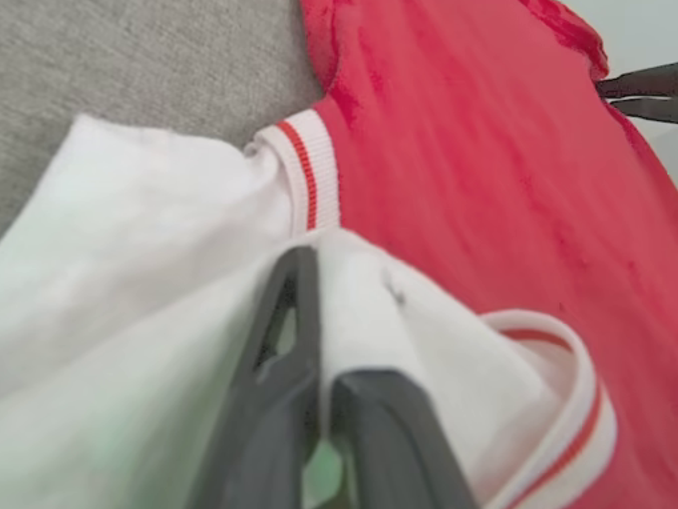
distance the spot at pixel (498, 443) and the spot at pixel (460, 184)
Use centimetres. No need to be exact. 11 centimetres
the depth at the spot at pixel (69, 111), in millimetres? 124 millimetres
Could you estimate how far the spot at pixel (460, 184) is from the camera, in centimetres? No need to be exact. 21 centimetres
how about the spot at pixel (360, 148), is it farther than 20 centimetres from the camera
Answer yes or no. no
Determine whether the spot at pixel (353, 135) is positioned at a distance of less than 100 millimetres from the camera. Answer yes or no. no
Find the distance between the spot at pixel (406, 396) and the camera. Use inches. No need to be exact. 3 inches
